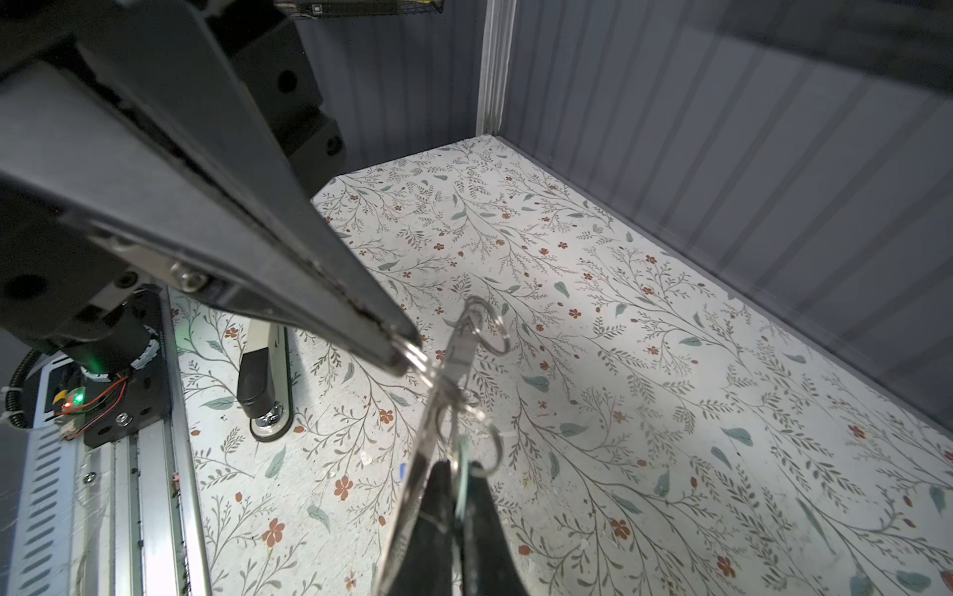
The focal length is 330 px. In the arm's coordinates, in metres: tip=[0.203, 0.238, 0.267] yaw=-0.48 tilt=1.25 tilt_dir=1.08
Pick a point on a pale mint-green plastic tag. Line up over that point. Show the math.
Pale mint-green plastic tag: pixel (462, 460)
Where the gripper would land: (436, 589)
Error right in the picture ≈ 0.001 m
Error up in the picture ≈ 0.002 m
Picture right, in the arm's axes = (cos(yaw), sin(yaw)) = (cos(-0.48), sin(-0.48)) = (0.887, -0.462)
Picture up, in the arm's axes = (-sin(yaw), cos(yaw)) = (0.462, 0.887)
Move = error right × picture right + error up × picture up = 0.001 × (0.887, -0.462) + 0.002 × (0.462, 0.887) = (0.002, 0.001) m
Target = tip + move = (0.203, 0.238) + (0.002, 0.001) = (0.205, 0.239) m
Distance to move = √(0.002² + 0.001²) = 0.002 m
Lined up to begin with (within 0.02 m)? 0.002 < 0.02, so yes
